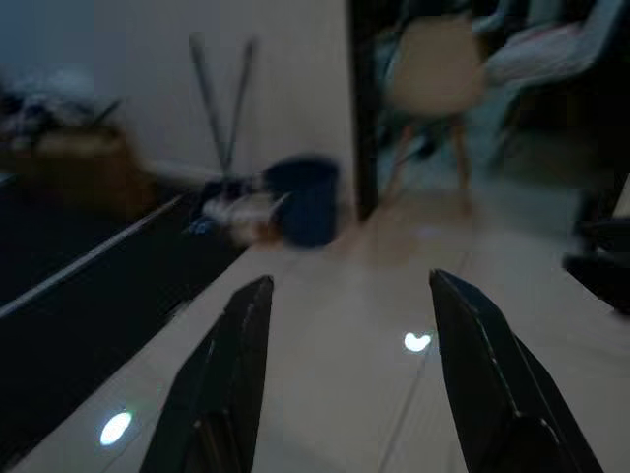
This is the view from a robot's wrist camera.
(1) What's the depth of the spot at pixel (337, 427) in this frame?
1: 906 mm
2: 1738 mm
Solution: 1
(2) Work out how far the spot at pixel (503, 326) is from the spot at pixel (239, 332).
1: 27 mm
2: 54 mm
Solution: 2
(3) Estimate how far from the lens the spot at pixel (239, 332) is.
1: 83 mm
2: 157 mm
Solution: 1
